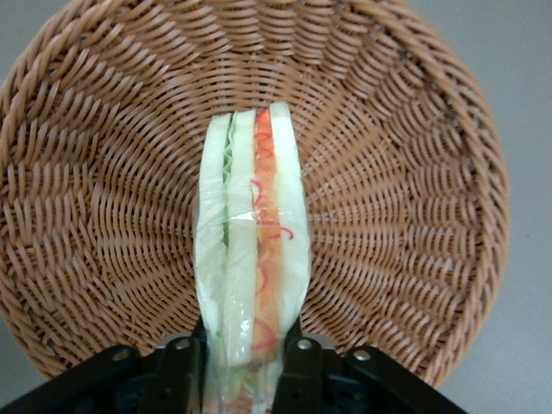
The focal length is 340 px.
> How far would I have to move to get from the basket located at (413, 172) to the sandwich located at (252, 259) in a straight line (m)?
0.13 metres
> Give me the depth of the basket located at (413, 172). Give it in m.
0.22 metres
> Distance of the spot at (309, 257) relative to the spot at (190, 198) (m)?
0.11 metres
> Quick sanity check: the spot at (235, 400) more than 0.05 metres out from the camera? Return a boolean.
True
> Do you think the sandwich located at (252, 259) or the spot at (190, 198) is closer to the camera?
The sandwich located at (252, 259)
